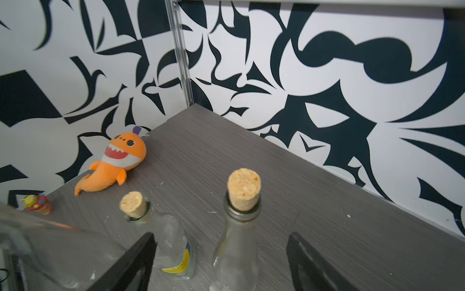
How far does the label sit to either side of the jaws? Round it.

Left 7 cm

Operator question: how far should I jog the arm left/right and up/down to center on the tall corked bottle at (x=243, y=244)? Round it.

Right 1 cm, then down 3 cm

My hand camera: how far up or down to the label from my aim? Round it.

Down 20 cm

How much more forward travel do the fingers need to be level with the label? Round it.

9 cm

